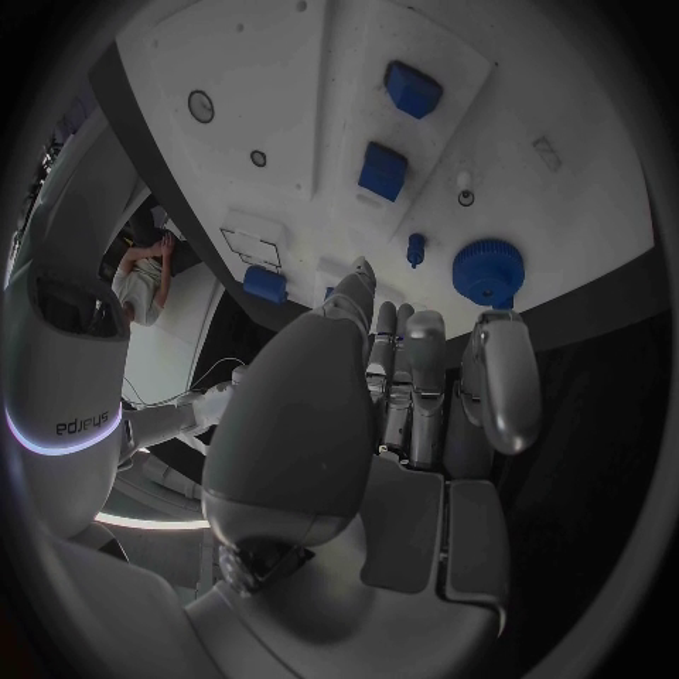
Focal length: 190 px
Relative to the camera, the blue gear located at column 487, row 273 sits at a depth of 11.2 cm.
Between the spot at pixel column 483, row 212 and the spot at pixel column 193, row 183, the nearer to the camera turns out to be the spot at pixel column 483, row 212.
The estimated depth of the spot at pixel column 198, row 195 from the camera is 14.9 cm.
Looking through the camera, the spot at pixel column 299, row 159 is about 10.0 cm away.
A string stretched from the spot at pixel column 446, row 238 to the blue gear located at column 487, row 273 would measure 3.7 cm.
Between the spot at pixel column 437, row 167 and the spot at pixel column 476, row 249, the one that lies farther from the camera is the spot at pixel column 476, row 249.
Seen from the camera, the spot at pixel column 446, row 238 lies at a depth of 12.3 cm.
